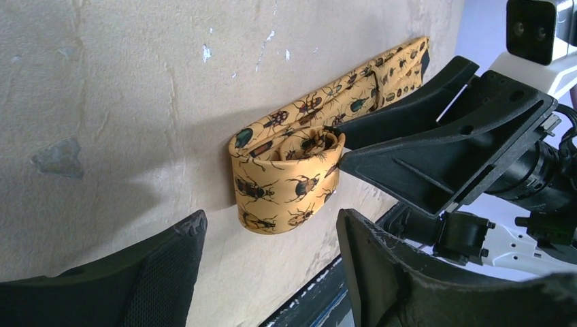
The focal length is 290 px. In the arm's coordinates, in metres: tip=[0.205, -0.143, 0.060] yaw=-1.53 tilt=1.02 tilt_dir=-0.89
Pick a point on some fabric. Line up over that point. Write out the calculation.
Fabric: at (285, 150)
Where the gripper would land: (208, 190)
Gap right in the image ≈ 0.051 m
Gap up in the image ≈ 0.019 m
Image right, in the arm's axes = (cos(yaw), sin(yaw)) = (cos(-1.53), sin(-1.53)) = (0.041, -0.999)
Image up, in the arm's axes = (-sin(yaw), cos(yaw)) = (0.999, 0.041)
Move = gap right × image right + gap up × image up = 0.051 × (0.041, -0.999) + 0.019 × (0.999, 0.041) = (0.021, -0.050) m
Target = tip + move = (0.205, -0.143) + (0.021, -0.050) = (0.226, -0.193) m
Distance to move = √(0.021² + (-0.050)²) = 0.054 m
Lined up to begin with (within 0.02 m)? 0.054 ≥ 0.02, so no
